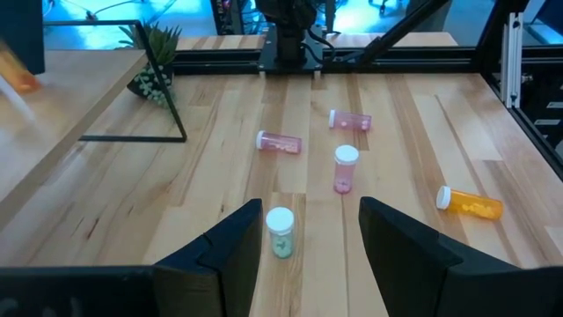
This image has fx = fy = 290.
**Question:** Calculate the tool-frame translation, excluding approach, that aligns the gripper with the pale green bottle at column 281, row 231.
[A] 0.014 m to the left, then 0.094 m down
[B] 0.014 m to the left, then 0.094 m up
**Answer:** [A] 0.014 m to the left, then 0.094 m down

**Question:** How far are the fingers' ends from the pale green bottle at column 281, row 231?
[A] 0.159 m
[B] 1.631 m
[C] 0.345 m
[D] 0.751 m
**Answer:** [A] 0.159 m

